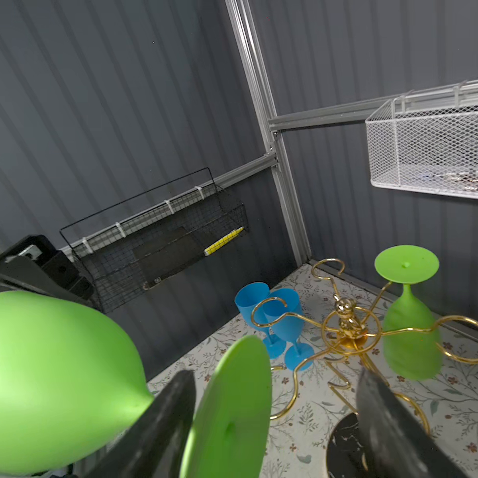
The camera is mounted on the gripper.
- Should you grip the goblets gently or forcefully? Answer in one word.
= Gently
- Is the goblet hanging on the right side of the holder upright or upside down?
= It is upside down, with its base at the top.
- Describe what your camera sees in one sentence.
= Green and blue goblets and a gold wire holder with curling arms are in a corner with grey ribbed walls, above a floral-patterned surface, with a black wire basket and a white mesh basket on the walls.
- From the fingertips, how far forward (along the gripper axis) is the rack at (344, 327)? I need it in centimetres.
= 16.1
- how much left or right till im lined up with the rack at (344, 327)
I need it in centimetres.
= 7.7 right
